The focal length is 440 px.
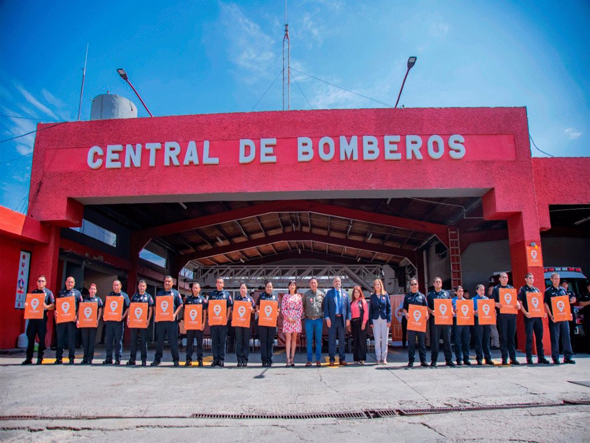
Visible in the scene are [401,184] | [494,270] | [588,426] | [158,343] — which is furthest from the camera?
[494,270]

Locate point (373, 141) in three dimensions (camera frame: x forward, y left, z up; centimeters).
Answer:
(1224, -218, 222)

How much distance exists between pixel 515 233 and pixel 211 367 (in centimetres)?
868

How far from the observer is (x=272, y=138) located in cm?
1243

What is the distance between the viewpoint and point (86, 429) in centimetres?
470

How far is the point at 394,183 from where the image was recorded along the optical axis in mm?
12008

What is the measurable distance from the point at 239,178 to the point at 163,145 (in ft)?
8.07

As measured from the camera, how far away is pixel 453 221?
709 inches

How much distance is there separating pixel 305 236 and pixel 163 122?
13620 mm

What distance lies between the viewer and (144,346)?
931 cm

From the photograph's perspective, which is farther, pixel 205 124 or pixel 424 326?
pixel 205 124

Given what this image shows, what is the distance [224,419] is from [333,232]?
2118 centimetres

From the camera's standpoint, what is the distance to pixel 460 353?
9273mm

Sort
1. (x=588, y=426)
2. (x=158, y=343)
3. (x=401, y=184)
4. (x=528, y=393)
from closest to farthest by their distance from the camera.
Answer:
(x=588, y=426) → (x=528, y=393) → (x=158, y=343) → (x=401, y=184)

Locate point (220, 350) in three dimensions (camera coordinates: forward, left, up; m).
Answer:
(9.55, 1.62, -2.80)

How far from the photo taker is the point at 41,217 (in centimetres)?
1242

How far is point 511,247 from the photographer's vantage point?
12375 mm

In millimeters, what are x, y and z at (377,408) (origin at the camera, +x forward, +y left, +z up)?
(5355, -997, -2270)

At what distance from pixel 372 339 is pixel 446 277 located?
6.70m

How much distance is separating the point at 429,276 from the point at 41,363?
18.3m

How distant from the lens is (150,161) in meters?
12.4

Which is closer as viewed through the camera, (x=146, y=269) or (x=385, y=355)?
(x=385, y=355)
